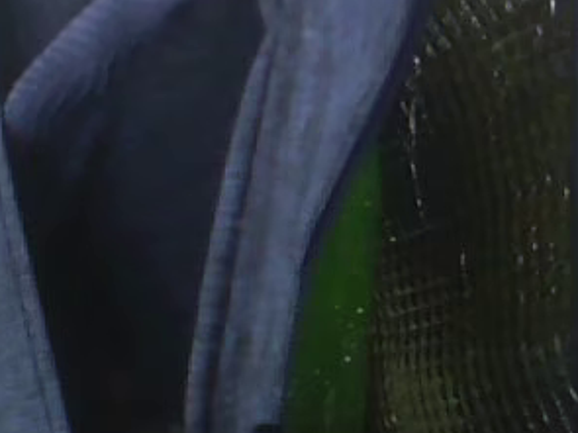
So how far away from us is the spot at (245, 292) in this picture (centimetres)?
~10.3 centimetres

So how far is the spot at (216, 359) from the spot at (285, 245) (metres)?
~0.014 metres

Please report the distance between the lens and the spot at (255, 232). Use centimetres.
~10.3 centimetres

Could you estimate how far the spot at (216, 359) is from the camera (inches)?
~4.1 inches

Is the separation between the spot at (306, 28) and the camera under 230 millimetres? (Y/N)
Y

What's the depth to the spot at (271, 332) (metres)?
~0.104 metres

